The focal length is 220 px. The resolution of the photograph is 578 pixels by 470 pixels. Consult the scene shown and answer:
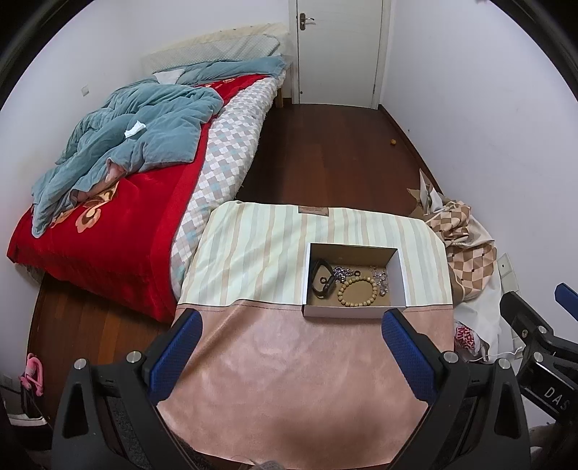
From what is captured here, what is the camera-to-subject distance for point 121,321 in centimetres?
79.7

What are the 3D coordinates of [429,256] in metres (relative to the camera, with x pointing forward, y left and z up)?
(0.452, -0.328, -0.026)

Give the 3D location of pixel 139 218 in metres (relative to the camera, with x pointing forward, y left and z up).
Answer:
(0.466, 0.386, 0.069)

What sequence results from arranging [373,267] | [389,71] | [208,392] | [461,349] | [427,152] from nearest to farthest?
[208,392] → [373,267] → [461,349] → [427,152] → [389,71]

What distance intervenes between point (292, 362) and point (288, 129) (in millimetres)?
1748

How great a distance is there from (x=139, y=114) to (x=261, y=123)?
585 millimetres

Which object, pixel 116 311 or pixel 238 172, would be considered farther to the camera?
pixel 116 311

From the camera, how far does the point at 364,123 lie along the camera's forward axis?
1.75 metres

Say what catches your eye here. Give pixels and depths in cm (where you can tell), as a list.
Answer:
- black wristband (321, 279): 43.5 cm
- bed (119, 202): 51.2 cm
- cloth-covered table (289, 361): 35.0 cm
- open white box (356, 310): 34.5 cm
- wooden bead bracelet (357, 291)

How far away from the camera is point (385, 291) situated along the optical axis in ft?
1.36

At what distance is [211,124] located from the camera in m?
0.76

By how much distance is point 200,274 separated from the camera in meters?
0.44

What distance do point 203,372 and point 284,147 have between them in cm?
150.1

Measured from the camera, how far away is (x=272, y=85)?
119.5 centimetres

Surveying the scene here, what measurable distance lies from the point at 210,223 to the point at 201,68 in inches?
73.87

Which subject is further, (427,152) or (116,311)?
(427,152)

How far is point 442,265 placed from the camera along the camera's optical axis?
1.425ft

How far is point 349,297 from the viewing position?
413 mm
